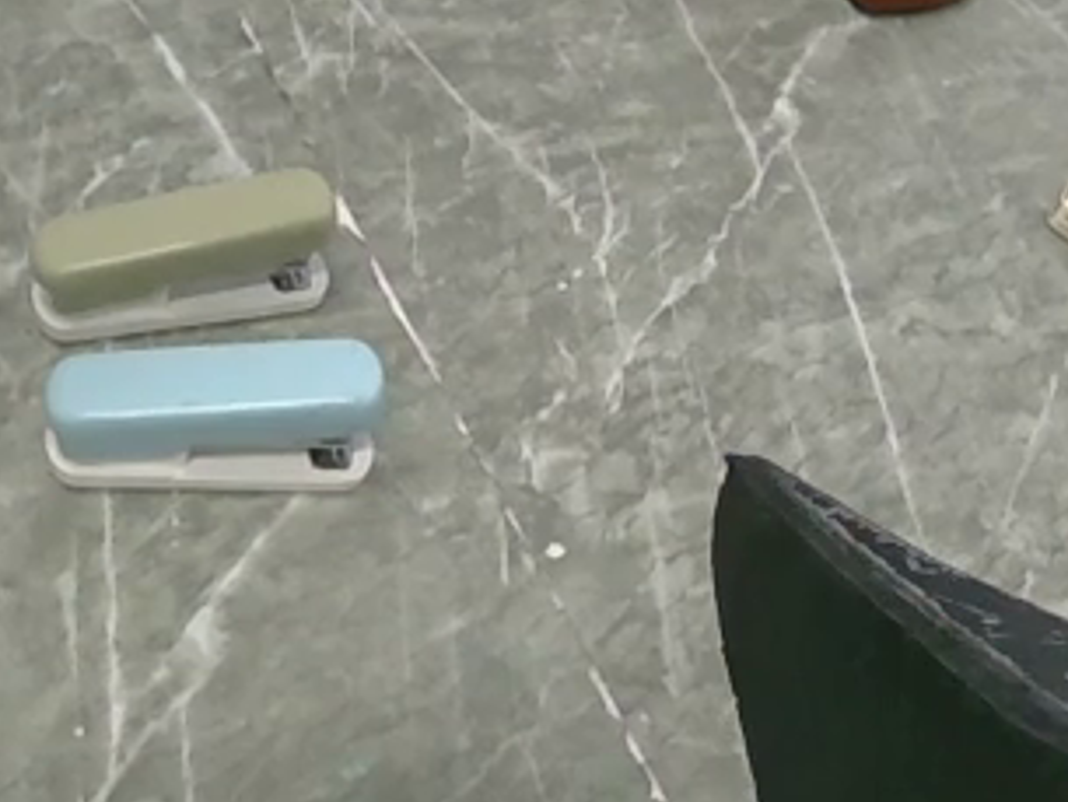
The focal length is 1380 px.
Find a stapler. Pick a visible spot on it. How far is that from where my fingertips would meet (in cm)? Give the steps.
Where the fingertips would meet: at (319, 477), depth ~ 14.9 cm
Stapler: at (211, 253), depth ~ 46.5 cm
Ahead = object depth - fingertip depth = 46.5 - 14.9 = 31.6 cm
Right of the fingertips ~ -4.9 cm
Down from the fingertips ~ -3.8 cm
Total distance = sqrt(ahead**2 + right**2 + down**2) = sqrt(31.6**2 + (-4.9)**2 + (-3.8)**2) = 32.2 cm
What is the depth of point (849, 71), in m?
0.669
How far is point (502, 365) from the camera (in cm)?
50.7
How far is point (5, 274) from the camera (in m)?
0.491
